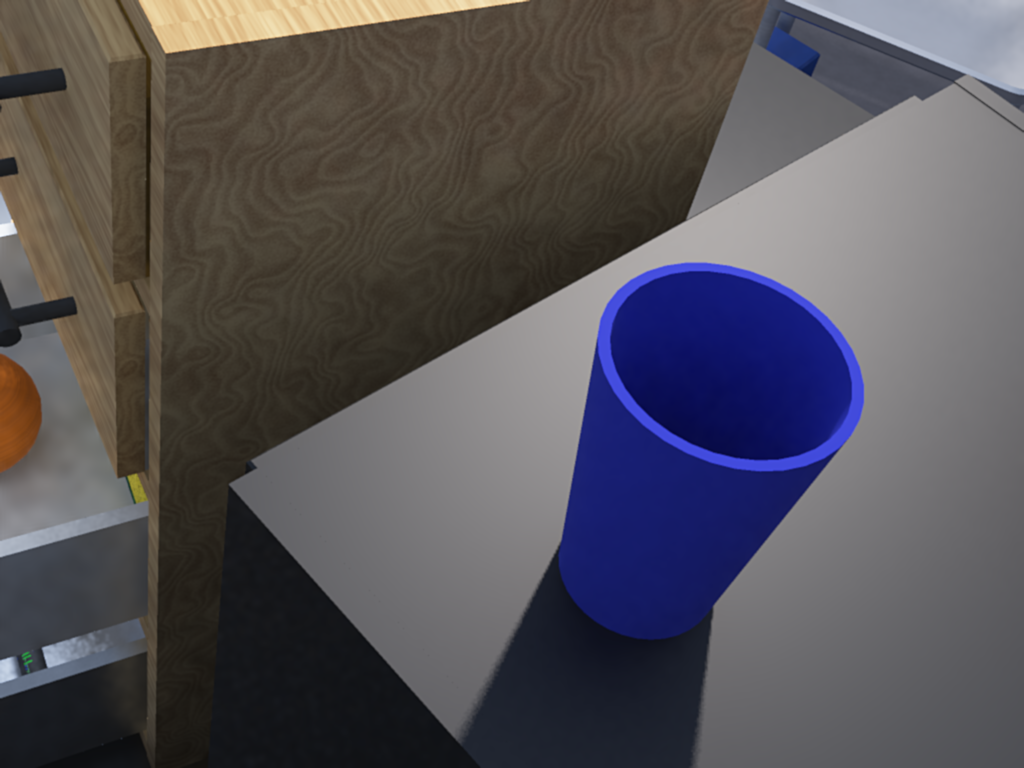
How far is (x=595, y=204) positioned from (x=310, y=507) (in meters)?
0.239

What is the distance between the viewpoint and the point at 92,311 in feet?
1.939

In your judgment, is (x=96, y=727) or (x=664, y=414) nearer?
(x=664, y=414)

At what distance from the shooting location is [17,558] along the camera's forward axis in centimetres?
64.5

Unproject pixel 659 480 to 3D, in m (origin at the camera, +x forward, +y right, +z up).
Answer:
(0.346, 0.034, -0.023)

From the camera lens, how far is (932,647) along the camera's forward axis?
0.424 meters

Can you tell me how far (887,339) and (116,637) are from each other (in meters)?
0.518

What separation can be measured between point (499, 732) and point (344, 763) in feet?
0.262

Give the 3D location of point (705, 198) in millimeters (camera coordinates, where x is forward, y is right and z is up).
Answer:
(1225, 160, 153)

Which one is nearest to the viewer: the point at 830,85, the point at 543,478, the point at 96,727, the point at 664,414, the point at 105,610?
the point at 664,414

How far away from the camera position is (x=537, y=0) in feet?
1.658

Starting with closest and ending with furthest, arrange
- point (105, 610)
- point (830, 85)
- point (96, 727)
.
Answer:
point (105, 610), point (96, 727), point (830, 85)

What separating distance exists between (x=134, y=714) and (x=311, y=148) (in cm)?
41.1

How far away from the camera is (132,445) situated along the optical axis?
2.032 feet

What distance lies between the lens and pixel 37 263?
0.681 meters

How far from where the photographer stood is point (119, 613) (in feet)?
2.349

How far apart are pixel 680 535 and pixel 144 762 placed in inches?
21.57

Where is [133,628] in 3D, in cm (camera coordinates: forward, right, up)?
(85.3, -21.8, -14.1)

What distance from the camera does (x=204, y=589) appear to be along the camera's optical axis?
2.271 feet

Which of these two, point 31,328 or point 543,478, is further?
point 31,328

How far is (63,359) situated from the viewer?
81.8 centimetres

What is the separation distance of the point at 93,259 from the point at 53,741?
1.064 feet
